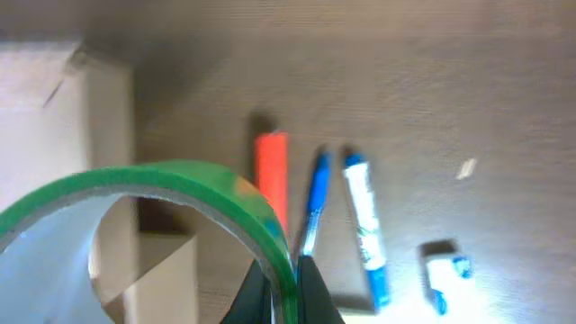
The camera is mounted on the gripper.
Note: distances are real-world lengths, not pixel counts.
Prompt: Distance between pixel x=457, y=246 and pixel x=360, y=153 please
Roughly is fine.
Response: 121 mm

Prompt: Depth to pixel x=319, y=121, please. Roughly is fine.
Response: Looks like 266 mm.

Prompt: What is the Euclidean distance between pixel x=238, y=88 and pixel x=507, y=90? Roughly is fine.
Response: Somewhere around 234 mm.

Prompt: the depth at pixel x=238, y=88? Roughly is fine.
Response: 271 mm from the camera.

Prompt: Tell me the distance from the camera to pixel x=535, y=252. Roughly is fine.
Response: It's roughly 255 mm from the lens.

Prompt: Estimate how far pixel x=370, y=54 lies from pixel x=319, y=121 in the physical scene. Roughly is fine.
Response: It comes to 74 mm.

Prompt: What distance separates pixel x=360, y=153 from the camera? Roughly is fine.
Response: The camera is 264 mm from pixel x=360, y=153.

Prompt: Camera distance of pixel x=370, y=54? Roughly is fine.
Response: It's roughly 256 mm from the lens.

